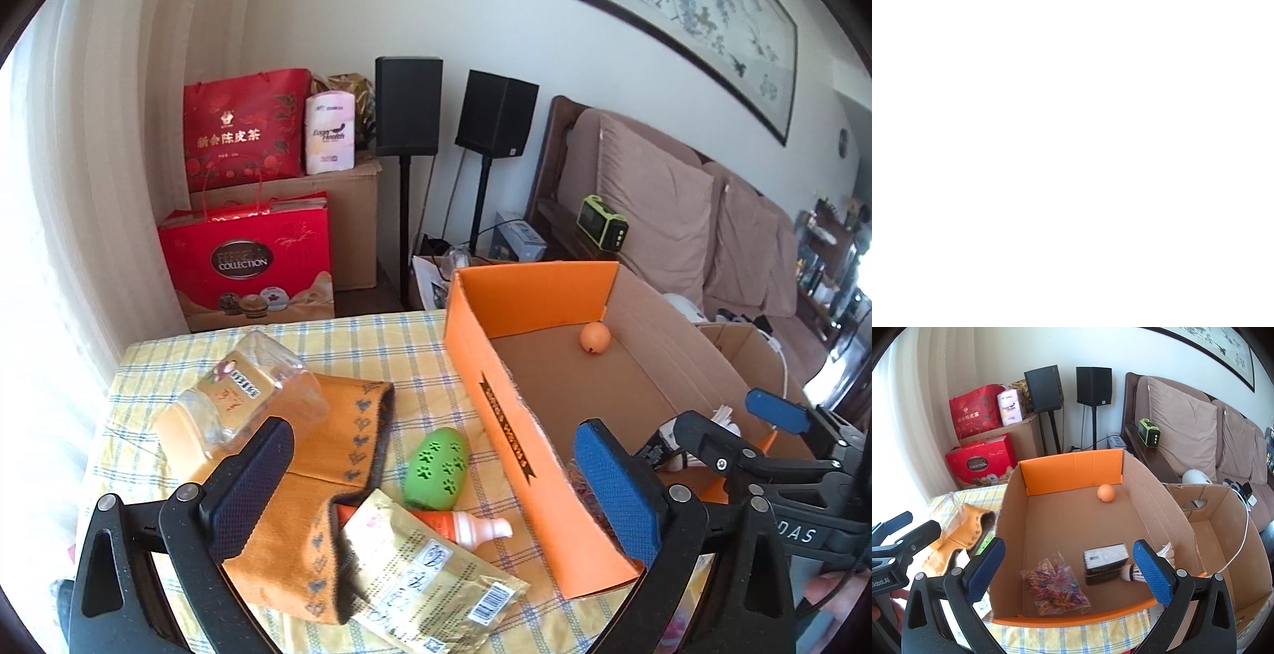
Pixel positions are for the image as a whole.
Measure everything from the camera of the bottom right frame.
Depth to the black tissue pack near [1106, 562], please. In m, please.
0.161
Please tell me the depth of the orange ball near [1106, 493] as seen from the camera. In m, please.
0.320
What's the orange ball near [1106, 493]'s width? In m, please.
0.040
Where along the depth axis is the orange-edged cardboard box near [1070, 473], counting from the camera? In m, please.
0.343
